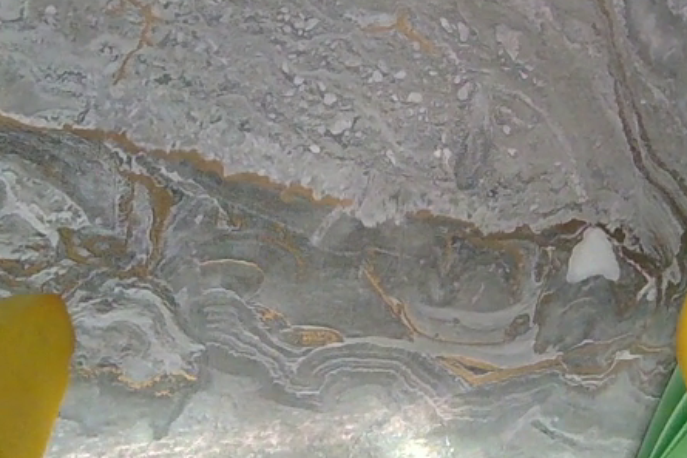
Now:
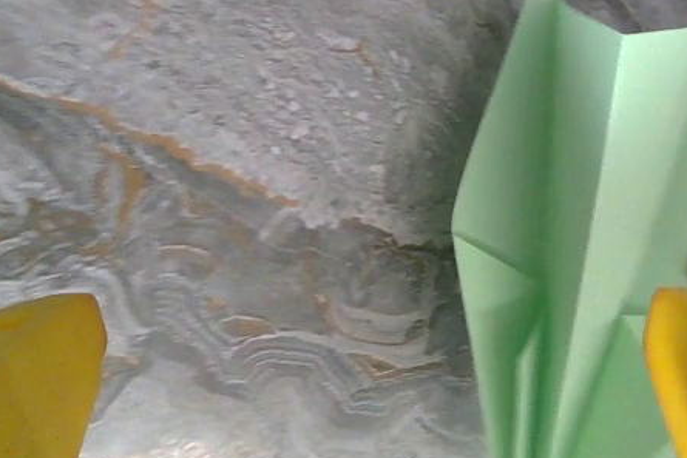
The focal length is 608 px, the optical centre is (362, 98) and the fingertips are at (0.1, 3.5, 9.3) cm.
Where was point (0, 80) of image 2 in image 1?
[13, 119]
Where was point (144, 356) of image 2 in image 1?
[202, 372]
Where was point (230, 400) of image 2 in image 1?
[304, 411]
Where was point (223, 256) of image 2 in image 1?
[272, 266]
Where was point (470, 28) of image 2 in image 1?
out of view
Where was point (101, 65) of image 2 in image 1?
[108, 88]
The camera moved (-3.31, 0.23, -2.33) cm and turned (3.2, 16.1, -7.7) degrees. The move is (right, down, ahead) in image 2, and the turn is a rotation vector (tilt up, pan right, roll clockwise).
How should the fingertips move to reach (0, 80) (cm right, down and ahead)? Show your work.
Same point in image 1: (13, 119)
Lens distortion: small
Corrected for the turn = (13, 119) rotated by (-3.2, -16.1, 7.7) degrees = (-269, 90)
Disparity in x = -269 − 0 = -269 px
Pixels from centre = -269 − 362 = -631 px
Depth = (focal length × move right − pixels from centre × move ahead) ÷ disparity = (608 × (-3.31) − (-631) × (-2.33)) ÷ (-269) = (-2012.48 − 1470.23) ÷ (-269) = -3482.71 ÷ (-269) = 12.9 cm
Right of the camera = (x − centre x) × depth ÷ focal length = (0 − 362) × 12.9 ÷ 608 = -7.7 cm
Down from the camera = (y − centre y) × depth ÷ focal length = (80 − 98) × 12.9 ÷ 608 = -0.4 cm
Offset = (right, down, depth) − fingertips = (-7.7, -0.4, 12.9) − (0.1, 3.5, 9.3) = (-7.8, -3.9, 3.6) cm
Between the fingers? no
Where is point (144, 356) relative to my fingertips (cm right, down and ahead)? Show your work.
Same point in image 1: (202, 372)
Lens distortion: small
Corrected for the turn = (202, 372) rotated by (-3.2, -16.1, 7.7) degrees = (-55, 415)
Disparity in x = -55 − 144 = -199 px
Pixels from centre = -55 − 362 = -417 px
Depth = (focal length × move right − pixels from centre × move ahead) ÷ disparity = (608 × (-3.31) − (-417) × (-2.33)) ÷ (-199) = (-2012.48 − 971.61) ÷ (-199) = -2984.09 ÷ (-199) = 15.0 cm
Right of the camera = (x − centre x) × depth ÷ focal length = (144 − 362) × 15.0 ÷ 608 = -5.4 cm
Down from the camera = (y − centre y) × depth ÷ focal length = (356 − 98) × 15.0 ÷ 608 = 6.4 cm
Offset = (right, down, depth) − fingertips = (-5.4, 6.4, 15.0) − (0.1, 3.5, 9.3) = (-5.5, 2.9, 5.7) cm
Between the fingers? no
